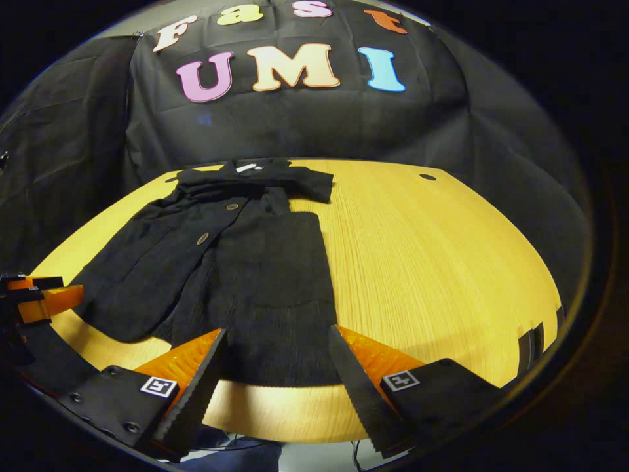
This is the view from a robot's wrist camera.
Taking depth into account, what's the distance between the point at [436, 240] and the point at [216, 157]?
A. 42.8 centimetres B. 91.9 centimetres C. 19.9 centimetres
B
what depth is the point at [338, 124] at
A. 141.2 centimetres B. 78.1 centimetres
B
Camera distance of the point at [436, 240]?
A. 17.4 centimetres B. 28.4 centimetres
B
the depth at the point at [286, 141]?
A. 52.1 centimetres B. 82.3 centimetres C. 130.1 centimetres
B
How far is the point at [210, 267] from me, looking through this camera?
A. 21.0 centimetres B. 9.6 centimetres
A
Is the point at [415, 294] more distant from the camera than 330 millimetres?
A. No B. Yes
A
